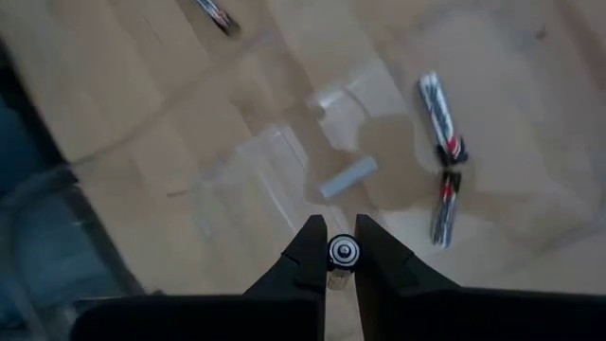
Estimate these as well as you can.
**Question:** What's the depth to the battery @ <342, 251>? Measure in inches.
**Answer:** 3.4 inches

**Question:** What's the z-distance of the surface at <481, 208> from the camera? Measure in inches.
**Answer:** 6.9 inches

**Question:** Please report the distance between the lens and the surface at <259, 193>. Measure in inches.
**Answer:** 8.2 inches

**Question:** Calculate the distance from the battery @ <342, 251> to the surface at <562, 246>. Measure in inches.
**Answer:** 6.1 inches

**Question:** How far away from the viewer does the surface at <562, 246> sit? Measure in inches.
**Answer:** 6.6 inches

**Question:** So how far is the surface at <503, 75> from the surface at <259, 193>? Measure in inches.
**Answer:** 6.2 inches

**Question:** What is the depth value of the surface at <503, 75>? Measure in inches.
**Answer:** 6.5 inches

